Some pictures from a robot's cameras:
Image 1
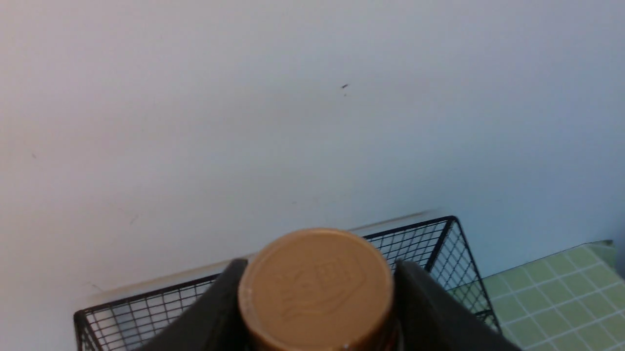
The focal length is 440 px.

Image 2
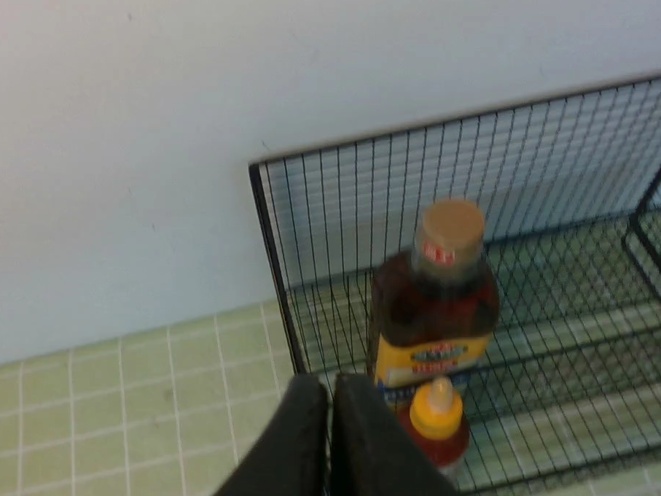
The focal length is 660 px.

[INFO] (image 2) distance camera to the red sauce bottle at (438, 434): 404 mm
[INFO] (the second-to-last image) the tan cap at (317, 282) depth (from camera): 93 mm
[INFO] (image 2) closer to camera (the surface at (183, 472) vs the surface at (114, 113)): the surface at (114, 113)
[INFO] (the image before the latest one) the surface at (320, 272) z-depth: 95 mm
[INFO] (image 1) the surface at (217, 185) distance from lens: 326 mm
